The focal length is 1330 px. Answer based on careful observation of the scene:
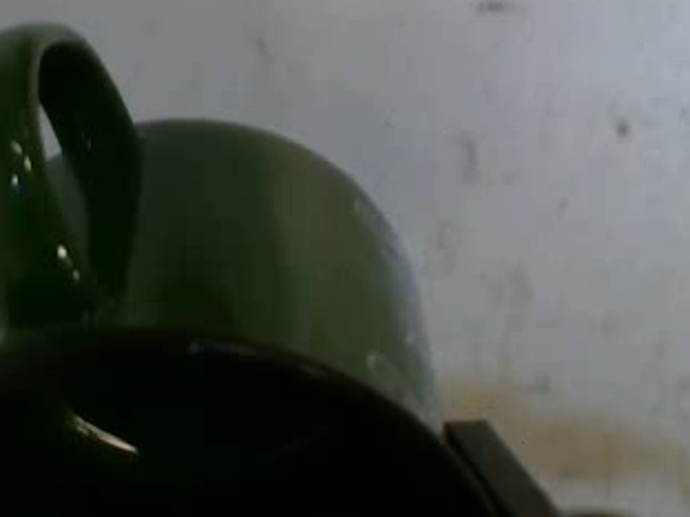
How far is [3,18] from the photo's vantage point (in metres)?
0.292

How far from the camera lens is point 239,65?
0.287m

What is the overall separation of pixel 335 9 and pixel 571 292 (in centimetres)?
7.7

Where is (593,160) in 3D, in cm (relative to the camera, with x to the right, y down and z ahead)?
(5.0, -2.0, 28.0)

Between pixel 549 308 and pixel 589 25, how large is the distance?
0.058 metres

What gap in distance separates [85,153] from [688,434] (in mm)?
157

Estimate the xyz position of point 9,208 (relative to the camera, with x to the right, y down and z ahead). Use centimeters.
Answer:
(-3.4, -0.5, 13.5)

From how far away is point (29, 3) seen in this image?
29.2cm

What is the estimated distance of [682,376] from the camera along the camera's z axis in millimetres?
280

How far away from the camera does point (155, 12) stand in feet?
0.946

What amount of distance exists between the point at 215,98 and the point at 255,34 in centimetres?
1.6

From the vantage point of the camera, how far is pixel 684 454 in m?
0.281

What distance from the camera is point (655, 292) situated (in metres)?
0.280

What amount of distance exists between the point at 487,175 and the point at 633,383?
52 mm

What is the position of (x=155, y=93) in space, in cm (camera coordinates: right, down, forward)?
(-4.1, -3.6, 28.8)

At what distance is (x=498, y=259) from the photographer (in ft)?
0.928

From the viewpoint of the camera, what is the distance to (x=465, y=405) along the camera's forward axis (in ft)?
0.929

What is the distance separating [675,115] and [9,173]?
0.175 meters
